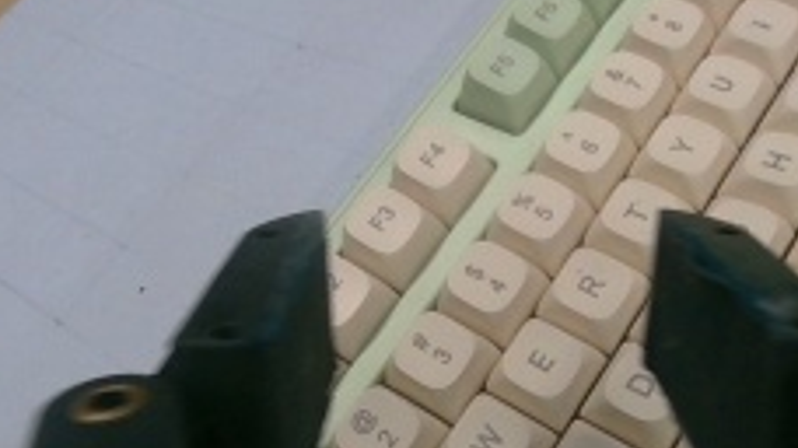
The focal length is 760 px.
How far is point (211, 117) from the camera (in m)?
0.254
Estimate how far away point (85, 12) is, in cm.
30.5
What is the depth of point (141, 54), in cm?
28.2
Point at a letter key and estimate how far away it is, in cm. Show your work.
Location: (533, 365)
Opposite edges: (525, 408), (570, 333)
Apparent span = sqrt((570 - 525)^2 + (408 - 333)^2) = 87 px
Physical span: about 1.7 cm
Distance from the camera = focal length * physical span / apparent span = 760 * 1.7 / 87 = 14.9 cm
